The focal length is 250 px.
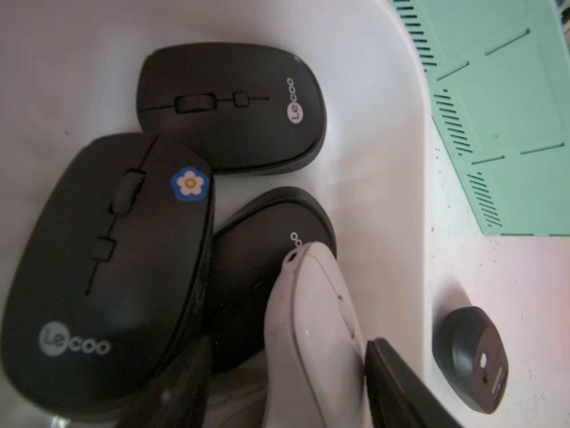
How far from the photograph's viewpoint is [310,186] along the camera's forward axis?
0.161 metres

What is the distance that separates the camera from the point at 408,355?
0.374 ft

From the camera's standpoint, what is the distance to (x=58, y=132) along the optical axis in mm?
107

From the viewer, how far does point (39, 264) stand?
7.7 cm

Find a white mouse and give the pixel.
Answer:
(315, 337)

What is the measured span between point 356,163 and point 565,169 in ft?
0.562

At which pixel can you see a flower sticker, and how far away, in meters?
(190,184), 0.091 meters

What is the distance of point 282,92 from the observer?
0.124 meters

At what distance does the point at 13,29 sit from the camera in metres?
0.102

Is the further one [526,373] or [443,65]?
[526,373]

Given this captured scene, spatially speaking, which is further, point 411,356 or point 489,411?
point 489,411

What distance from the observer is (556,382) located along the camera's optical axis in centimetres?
32.9

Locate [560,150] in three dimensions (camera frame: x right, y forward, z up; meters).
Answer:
(0.206, 0.180, 0.044)

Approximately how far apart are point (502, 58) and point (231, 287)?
235 millimetres

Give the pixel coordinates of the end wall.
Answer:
(245, 15)

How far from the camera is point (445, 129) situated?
229 mm

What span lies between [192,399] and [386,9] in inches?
7.02

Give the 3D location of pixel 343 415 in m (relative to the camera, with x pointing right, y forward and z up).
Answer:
(0.018, 0.076, -0.057)

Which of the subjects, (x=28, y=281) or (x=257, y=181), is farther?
(x=257, y=181)
